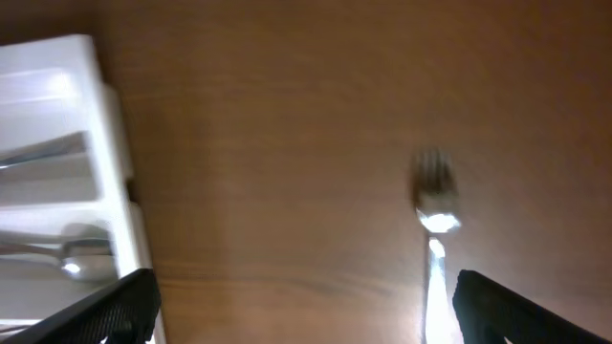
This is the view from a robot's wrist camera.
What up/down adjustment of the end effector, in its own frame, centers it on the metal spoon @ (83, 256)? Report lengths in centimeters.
Move 13.1 centimeters down.

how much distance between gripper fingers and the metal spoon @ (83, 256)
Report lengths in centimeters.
30.2 centimeters from the fingertips.

